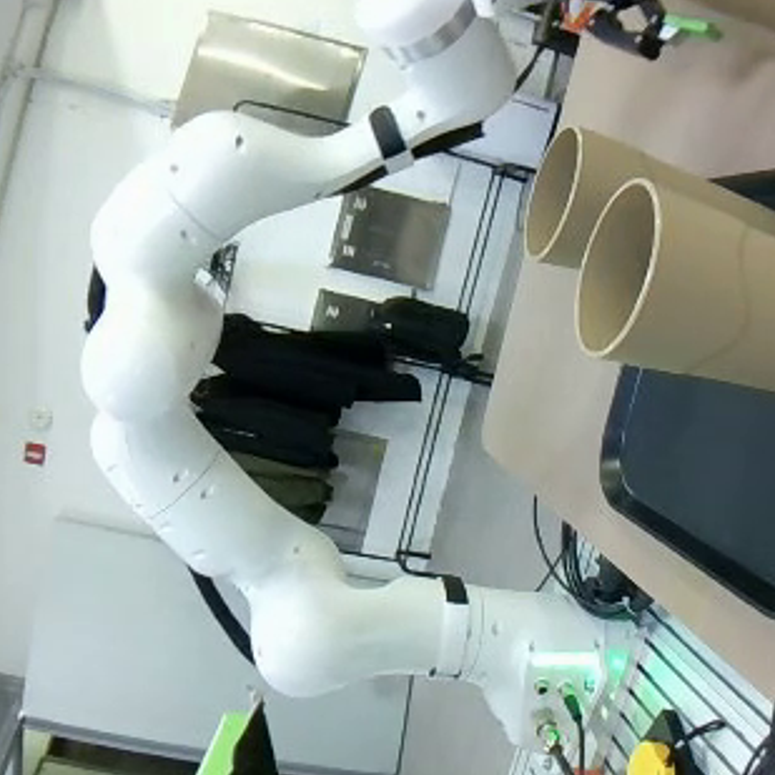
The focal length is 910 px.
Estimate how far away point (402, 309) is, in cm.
412.9
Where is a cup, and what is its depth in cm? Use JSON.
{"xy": [690, 292], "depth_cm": 38.3}
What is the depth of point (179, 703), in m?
4.413
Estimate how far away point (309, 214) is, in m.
4.122
